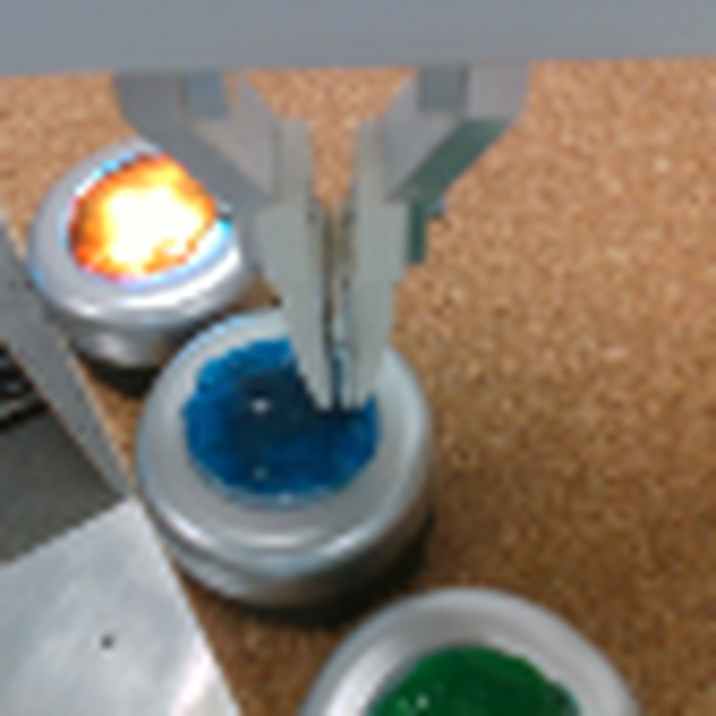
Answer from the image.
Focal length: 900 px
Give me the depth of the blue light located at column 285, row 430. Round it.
~0.19 m.
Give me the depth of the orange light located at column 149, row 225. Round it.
~0.23 m.
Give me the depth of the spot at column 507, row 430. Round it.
~0.24 m.
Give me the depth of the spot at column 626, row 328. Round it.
~0.26 m.
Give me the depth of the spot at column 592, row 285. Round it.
~0.27 m.
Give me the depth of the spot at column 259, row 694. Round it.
~0.21 m.
